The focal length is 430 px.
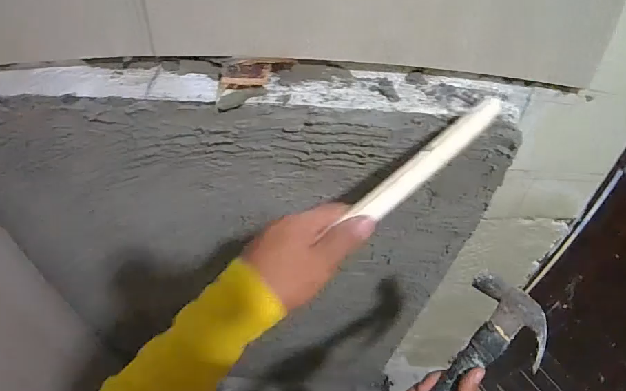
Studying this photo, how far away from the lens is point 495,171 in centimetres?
51.7

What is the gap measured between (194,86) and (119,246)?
0.405 metres

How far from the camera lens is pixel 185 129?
0.490 metres

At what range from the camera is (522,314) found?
39.9 cm

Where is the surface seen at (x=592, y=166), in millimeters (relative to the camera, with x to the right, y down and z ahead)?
(460, -41, 593)

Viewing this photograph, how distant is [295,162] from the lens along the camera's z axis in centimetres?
52.0

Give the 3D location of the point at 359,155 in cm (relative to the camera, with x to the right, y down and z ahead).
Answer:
(5.4, -4.8, 50.0)

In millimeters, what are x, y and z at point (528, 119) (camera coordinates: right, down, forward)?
(296, -101, 528)

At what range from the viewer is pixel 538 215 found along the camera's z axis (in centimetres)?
70.2

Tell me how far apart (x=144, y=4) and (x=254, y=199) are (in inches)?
11.61

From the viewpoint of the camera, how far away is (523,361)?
1095 mm

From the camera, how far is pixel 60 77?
19.26 inches

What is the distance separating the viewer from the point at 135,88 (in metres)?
0.478

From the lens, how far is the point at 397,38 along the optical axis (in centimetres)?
43.5
